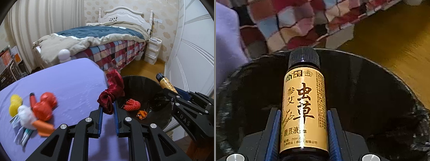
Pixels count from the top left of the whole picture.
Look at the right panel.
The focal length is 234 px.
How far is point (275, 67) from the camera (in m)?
0.336
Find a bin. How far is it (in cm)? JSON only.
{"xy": [399, 102], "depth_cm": 29.1}
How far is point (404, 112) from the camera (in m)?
0.279
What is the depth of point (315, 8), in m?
0.730
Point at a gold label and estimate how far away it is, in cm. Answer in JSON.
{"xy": [304, 109], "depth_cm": 10.9}
